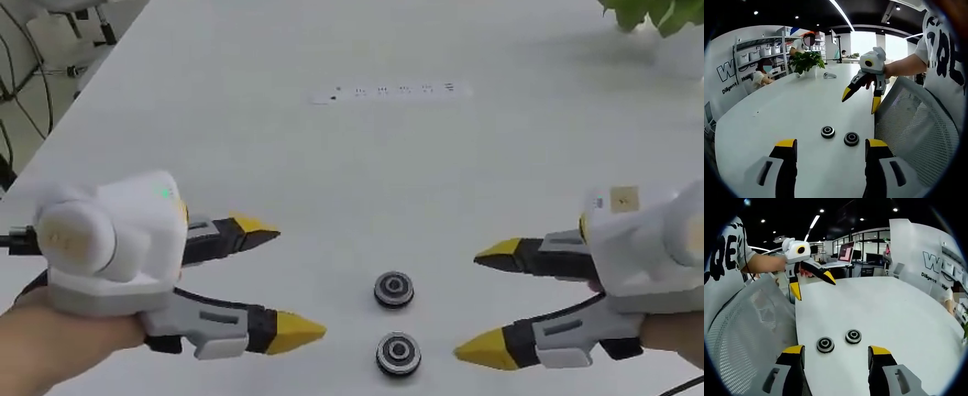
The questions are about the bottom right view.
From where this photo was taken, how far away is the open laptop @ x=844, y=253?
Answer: ~724 millimetres
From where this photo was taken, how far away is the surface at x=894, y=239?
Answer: ~1301 millimetres
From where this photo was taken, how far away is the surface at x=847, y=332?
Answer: ~220 millimetres
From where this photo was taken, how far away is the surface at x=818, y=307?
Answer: ~347 millimetres
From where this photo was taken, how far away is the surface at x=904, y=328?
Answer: ~230 millimetres
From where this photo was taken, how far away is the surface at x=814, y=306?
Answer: ~356 millimetres
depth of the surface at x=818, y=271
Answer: ~231 millimetres
